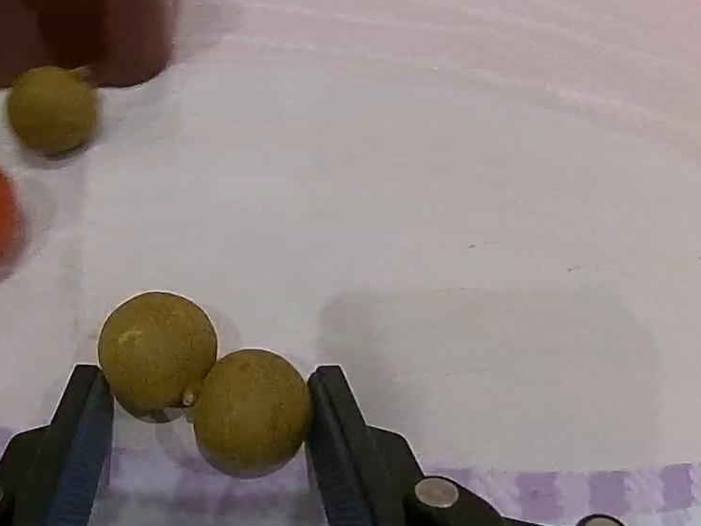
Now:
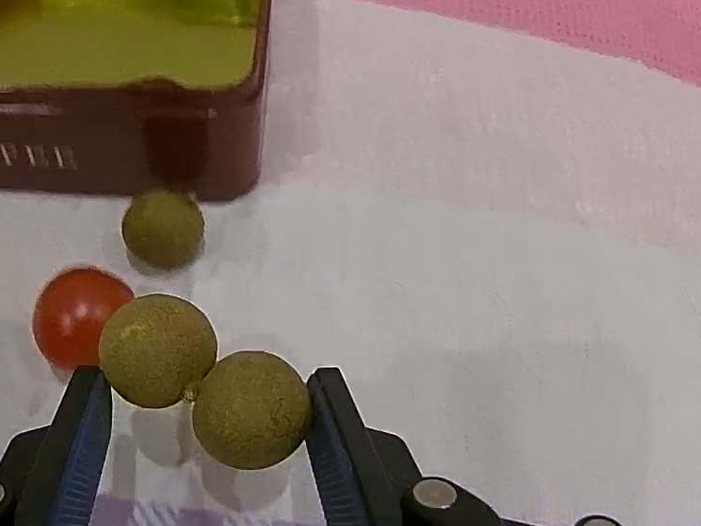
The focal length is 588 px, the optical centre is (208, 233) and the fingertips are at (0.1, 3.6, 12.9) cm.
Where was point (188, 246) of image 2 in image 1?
[79, 126]
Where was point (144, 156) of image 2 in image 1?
[38, 38]
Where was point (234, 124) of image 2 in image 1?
out of view
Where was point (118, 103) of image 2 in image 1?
out of view
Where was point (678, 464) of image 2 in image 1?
[691, 389]
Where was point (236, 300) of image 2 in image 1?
[144, 193]
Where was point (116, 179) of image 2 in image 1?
[6, 66]
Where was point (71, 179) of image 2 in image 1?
out of view
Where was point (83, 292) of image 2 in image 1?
out of view
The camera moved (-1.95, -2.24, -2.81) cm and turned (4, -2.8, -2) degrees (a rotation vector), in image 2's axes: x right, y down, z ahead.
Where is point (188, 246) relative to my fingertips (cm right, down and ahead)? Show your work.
In image 1: (79, 126)
Lens distortion: small
With the camera's turn undone = (79, 126) rotated by (-4, 2.8, 2) degrees = (113, 165)
Parallax in y = 165 - 246 = -81 px
Pixels from centre = 165 - 233 = -68 px
Depth = (focal length * move down - pixels from centre * move ahead) / parallax = (588 * (-2.24) - (-68) * (-2.81)) / (-81) = (-1317.12 - 191.08) / (-81) = -1508.2 / (-81) = 18.6 cm
Right of the camera = (x - centre x) * depth / focal length = (188 - 208) * 18.6 / 588 = -0.6 cm
Down from the camera = (y - centre y) * depth / focal length = (246 - 233) * 18.6 / 588 = 0.4 cm
From the fingertips = (right, down, depth) - fingertips = (-0.6, 0.4, 18.6) - (0.1, 3.6, 12.9) = (-0.7, -3.2, 5.7) cm
Between the fingers? no
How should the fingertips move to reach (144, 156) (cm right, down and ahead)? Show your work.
In image 1: (38, 38)
Lens distortion: too large to triangulate
Depth ≈ 19.0 cm
Right of the camera = (x - centre x) * depth / focal length = (144 - 208) * 19.0 / 588 = -2.1 cm
Down from the camera = (y - centre y) * depth / focal length = (156 - 233) * 19.0 / 588 = -2.5 cm
From the fingertips = (right, down, depth) - fingertips = (-2.1, -2.5, 19.0) - (0.1, 3.6, 12.9) = (-2.2, -6.1, 6.1) cm
Between the fingers? no
